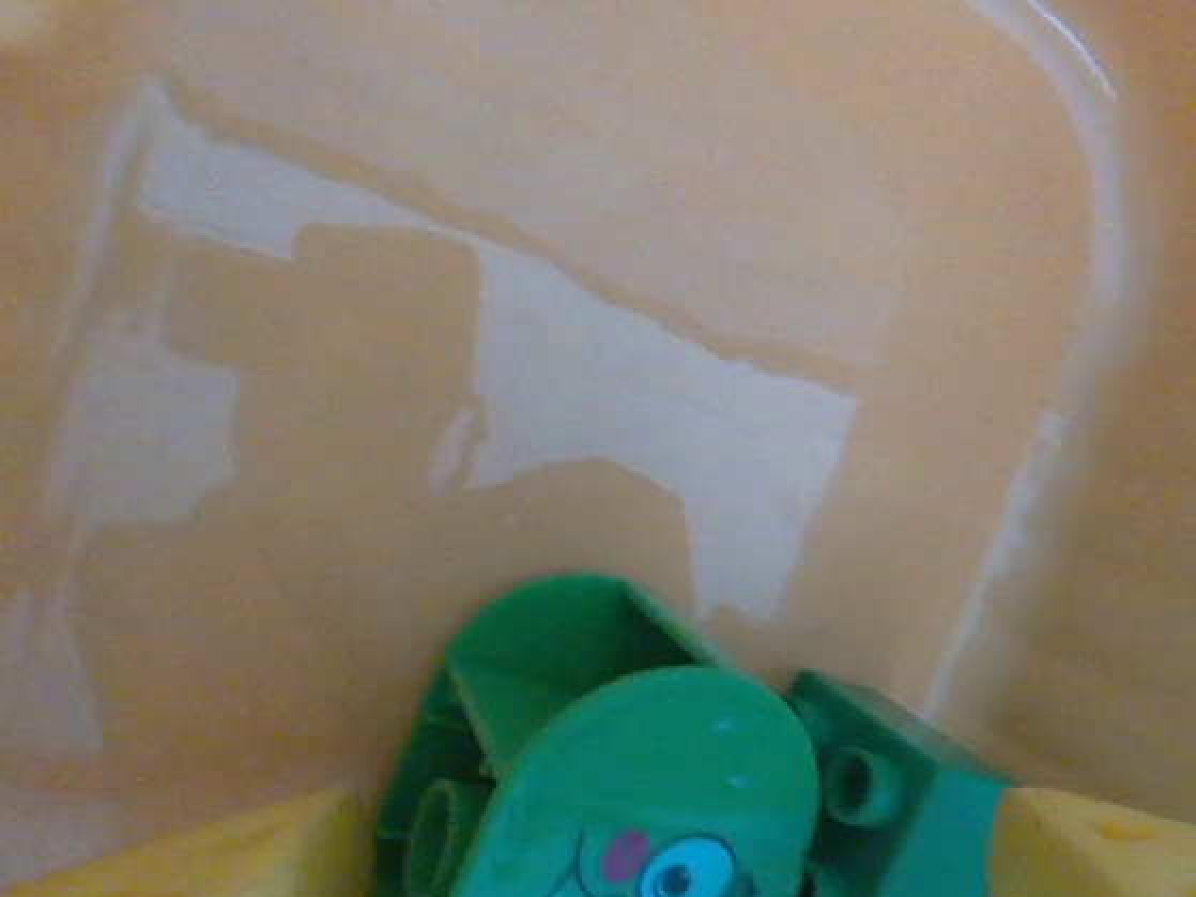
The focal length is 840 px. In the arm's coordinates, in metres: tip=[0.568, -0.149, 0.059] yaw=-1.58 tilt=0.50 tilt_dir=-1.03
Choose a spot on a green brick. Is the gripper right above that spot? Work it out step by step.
Green brick: pixel (623, 859)
Going straight down, the gripper lands at: (679, 834)
Error right in the image ≈ -0.009 m
Error up in the image ≈ 0.002 m
Image right, in the arm's axes = (cos(yaw), sin(yaw)) = (cos(-1.58), sin(-1.58)) = (-0.009, -1.000)
Image up, in the arm's axes = (-sin(yaw), cos(yaw)) = (1.000, -0.009)
Move = error right × image right + error up × image up = -0.009 × (-0.009, -1.000) + 0.002 × (1.000, -0.009) = (0.002, 0.009) m
New position = tip + move = (0.568, -0.149) + (0.002, 0.009) = (0.570, -0.140) m
Distance to move = √(0.002² + 0.009²) = 0.009 m
Lined up (within 0.02 m)? 0.009 < 0.02, so yes
